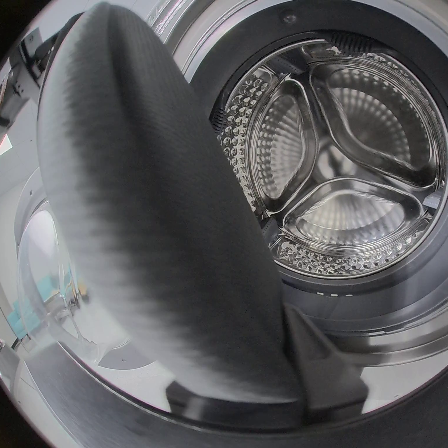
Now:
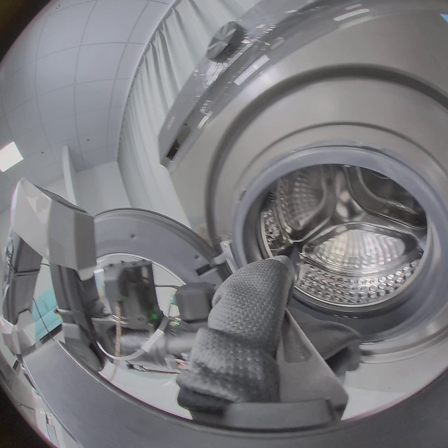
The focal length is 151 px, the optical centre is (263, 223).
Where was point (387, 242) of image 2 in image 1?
[383, 208]
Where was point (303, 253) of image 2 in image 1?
[283, 228]
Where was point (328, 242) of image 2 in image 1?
[312, 211]
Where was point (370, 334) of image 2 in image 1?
[376, 316]
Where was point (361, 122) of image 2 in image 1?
out of view
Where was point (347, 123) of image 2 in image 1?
out of view
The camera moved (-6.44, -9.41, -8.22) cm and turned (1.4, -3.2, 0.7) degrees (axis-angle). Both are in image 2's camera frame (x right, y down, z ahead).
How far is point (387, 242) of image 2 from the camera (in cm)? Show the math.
Match in image 1: (383, 208)
Lens distortion: too large to triangulate
Depth ~ 38.6 cm
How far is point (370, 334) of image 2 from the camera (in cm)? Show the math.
Match in image 1: (376, 316)
Lens distortion: too large to triangulate
Depth ~ 18.1 cm
